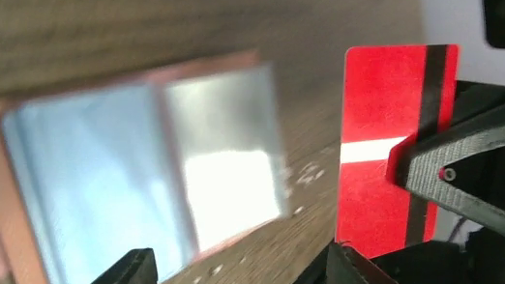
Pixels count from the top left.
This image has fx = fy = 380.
Tell me the distance between the camera and the red card at (398, 87). Measure in millimeters. Return JSON. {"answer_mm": 139}
Where does the red card at (398, 87) sit, left or right, with respect to the gripper? Return JSON. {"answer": "right"}
wrist camera vertical offset from the tool axis to the red card at (398, 87)
Measure in millimeters. Return JSON. Positive means down. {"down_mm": -28}
